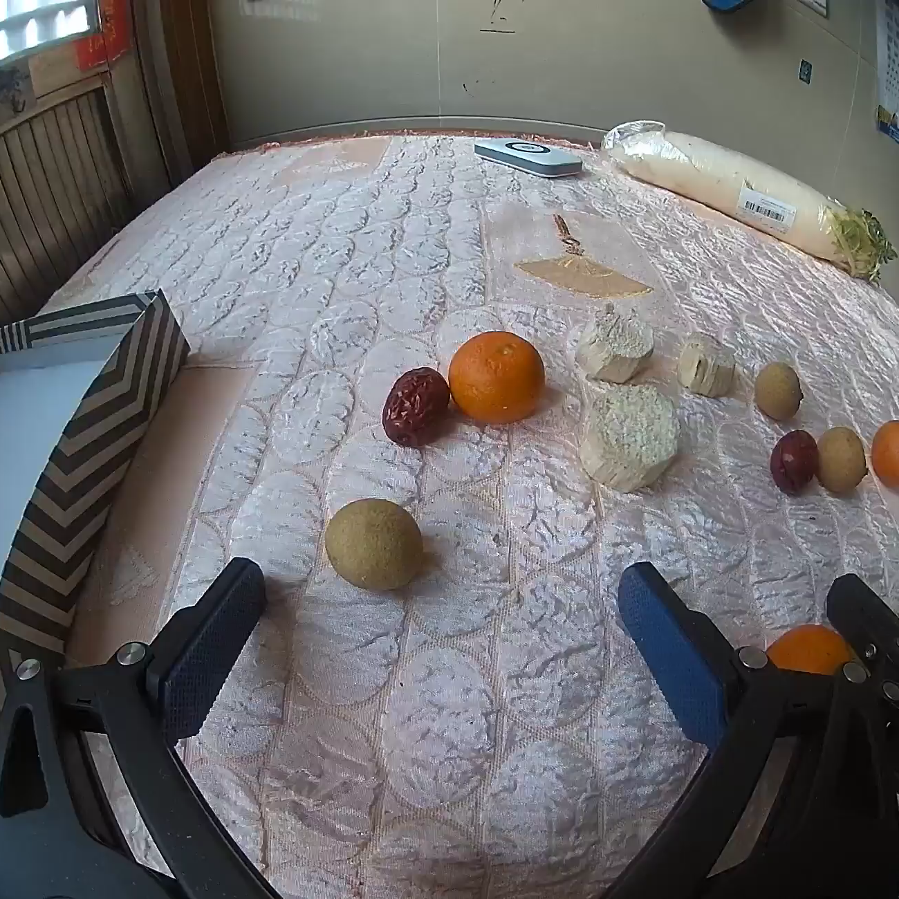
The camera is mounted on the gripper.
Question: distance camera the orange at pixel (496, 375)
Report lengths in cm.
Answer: Estimated at 13.0cm.

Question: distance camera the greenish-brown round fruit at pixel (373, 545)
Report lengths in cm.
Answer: Estimated at 10.1cm.

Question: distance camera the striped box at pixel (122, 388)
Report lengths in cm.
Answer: Estimated at 12.5cm.

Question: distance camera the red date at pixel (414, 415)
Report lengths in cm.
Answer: Estimated at 13.2cm.

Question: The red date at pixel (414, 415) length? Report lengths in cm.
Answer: Around 2.7cm, longest side.

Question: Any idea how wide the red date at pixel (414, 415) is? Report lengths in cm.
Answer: About 1.9cm, judging by the image.

